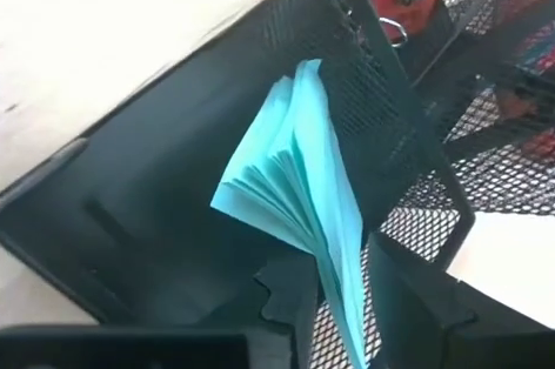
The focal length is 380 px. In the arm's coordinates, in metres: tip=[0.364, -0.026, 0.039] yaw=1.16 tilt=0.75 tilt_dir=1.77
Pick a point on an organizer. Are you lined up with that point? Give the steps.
Organizer: at (169, 266)
Spot straight below the gripper: (261, 248)
Error right in the picture: about -0.033 m
Error up in the picture: about -0.004 m
Picture right, in the arm's axes = (cos(yaw), sin(yaw)) = (cos(1.16), sin(1.16)) = (0.399, 0.917)
Picture up, in the arm's axes = (-sin(yaw), cos(yaw)) = (-0.917, 0.399)
Move = error right * picture right + error up * picture up = -0.033 * (0.399, 0.917) + (-0.004) * (-0.917, 0.399) = (-0.009, -0.032) m
New position = tip + move = (0.364, -0.026) + (-0.009, -0.032) = (0.355, -0.058) m
Length of the move = sqrt((-0.009)^2 + (-0.032)^2) = 0.033 m
Lined up (within 0.02 m)? 0.033 >= 0.02, so no
